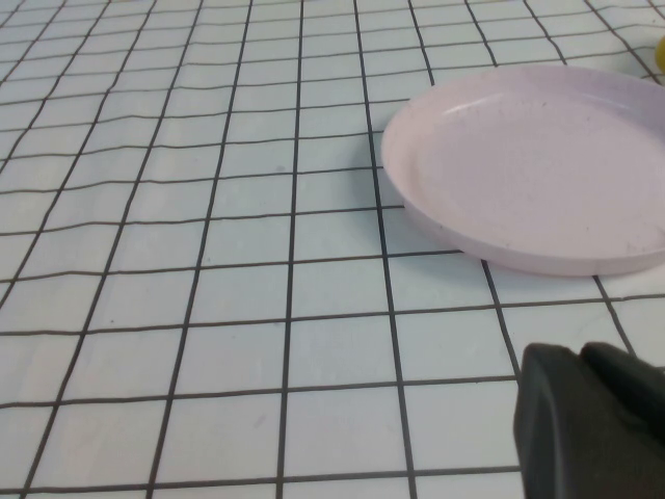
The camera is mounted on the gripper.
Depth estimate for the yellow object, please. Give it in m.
0.421 m.
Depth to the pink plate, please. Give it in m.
0.358 m.
